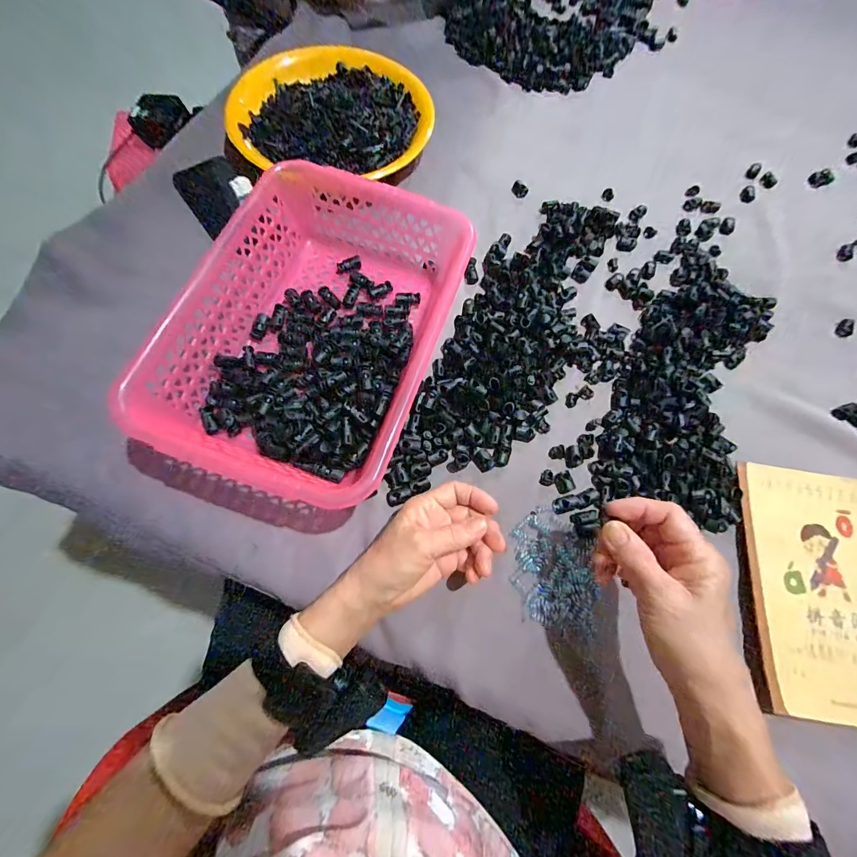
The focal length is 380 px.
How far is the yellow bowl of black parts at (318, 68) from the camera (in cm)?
47.7
